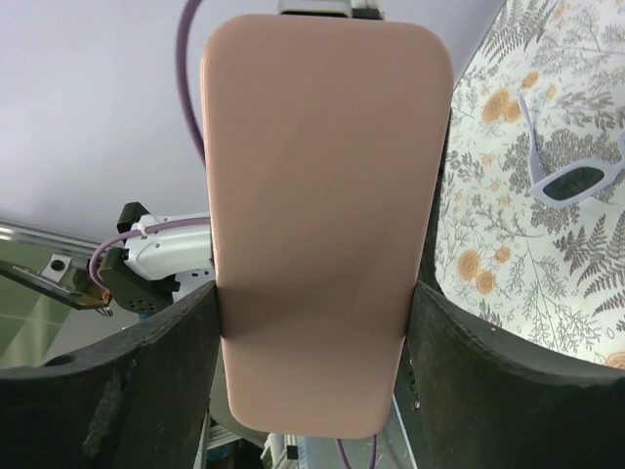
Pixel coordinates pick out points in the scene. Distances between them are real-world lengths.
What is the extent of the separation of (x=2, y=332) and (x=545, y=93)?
392.0 centimetres

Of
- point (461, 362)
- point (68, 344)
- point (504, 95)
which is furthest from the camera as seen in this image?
point (68, 344)

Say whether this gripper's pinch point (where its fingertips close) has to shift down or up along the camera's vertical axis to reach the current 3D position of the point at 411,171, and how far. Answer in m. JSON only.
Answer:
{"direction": "up", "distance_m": 0.039}

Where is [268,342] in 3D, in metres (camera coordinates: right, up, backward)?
(-0.018, -0.038, -0.140)

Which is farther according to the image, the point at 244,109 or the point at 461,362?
the point at 244,109

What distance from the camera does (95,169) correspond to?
2.342ft

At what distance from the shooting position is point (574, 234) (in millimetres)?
365

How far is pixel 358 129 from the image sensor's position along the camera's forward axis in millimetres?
105

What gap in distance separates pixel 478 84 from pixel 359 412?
0.551 metres

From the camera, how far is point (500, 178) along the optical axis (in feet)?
1.556

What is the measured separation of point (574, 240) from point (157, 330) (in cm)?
39.5

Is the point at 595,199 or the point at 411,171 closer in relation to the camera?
the point at 411,171

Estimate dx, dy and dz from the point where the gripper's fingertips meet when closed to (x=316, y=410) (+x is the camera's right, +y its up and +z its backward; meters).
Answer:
(0.002, -0.052, -0.010)

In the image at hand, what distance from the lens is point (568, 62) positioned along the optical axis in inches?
16.56

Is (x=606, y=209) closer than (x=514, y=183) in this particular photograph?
Yes

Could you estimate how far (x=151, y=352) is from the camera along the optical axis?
8.1 cm

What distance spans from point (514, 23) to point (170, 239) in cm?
53.3

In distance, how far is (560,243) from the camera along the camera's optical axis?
0.377m

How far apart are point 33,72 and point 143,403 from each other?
2.384 ft

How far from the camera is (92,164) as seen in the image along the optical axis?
0.707 m

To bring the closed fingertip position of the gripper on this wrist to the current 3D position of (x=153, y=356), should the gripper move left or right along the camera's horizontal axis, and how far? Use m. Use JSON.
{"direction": "left", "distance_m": 0.033}

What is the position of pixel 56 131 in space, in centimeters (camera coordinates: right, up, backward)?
(-45.4, 18.7, -65.9)

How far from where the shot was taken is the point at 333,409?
15.9 centimetres

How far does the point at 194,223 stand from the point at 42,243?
22.29 inches

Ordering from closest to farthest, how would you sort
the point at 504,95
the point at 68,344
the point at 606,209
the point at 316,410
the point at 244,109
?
the point at 244,109
the point at 316,410
the point at 606,209
the point at 504,95
the point at 68,344

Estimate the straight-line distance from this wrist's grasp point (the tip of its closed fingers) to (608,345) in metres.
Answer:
0.301

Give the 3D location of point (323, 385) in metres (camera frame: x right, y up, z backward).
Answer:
(0.003, -0.058, -0.151)
